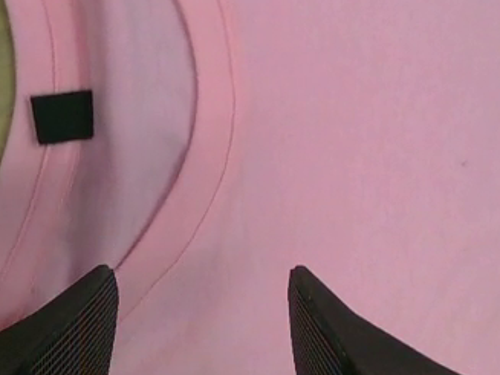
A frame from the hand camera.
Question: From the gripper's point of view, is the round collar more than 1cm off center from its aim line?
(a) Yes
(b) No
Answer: a

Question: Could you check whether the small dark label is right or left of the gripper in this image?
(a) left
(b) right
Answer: a

